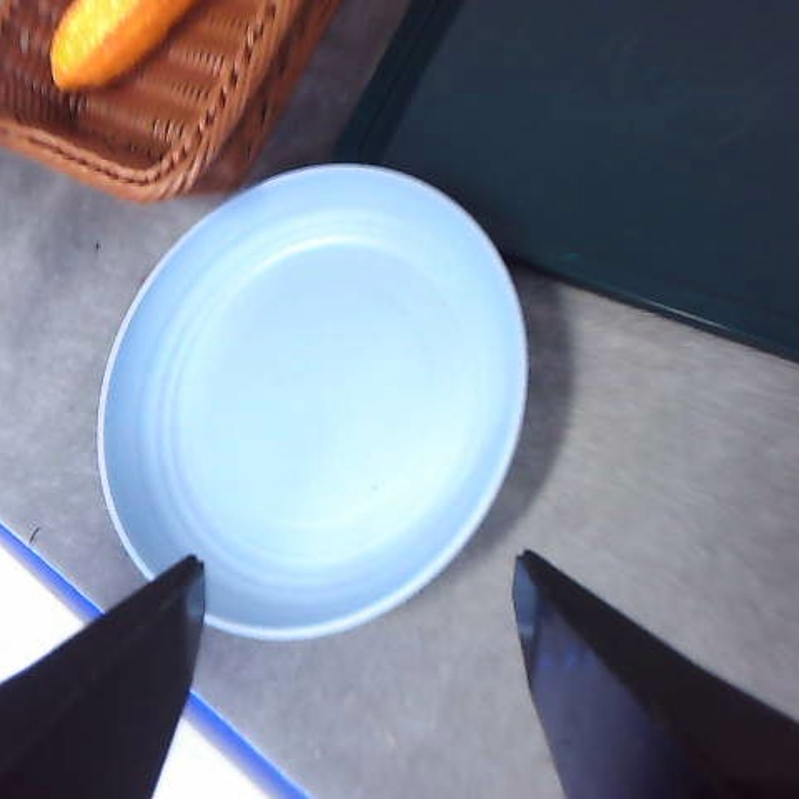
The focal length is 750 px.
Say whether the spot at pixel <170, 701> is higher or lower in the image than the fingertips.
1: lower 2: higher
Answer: 1
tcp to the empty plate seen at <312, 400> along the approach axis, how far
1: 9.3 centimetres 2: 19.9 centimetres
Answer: 2
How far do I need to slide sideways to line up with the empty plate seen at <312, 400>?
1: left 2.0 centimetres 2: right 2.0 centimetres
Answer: 1
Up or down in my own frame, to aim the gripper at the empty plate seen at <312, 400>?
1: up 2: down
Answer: 2
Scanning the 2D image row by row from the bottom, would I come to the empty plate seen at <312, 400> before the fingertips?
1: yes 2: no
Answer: 2
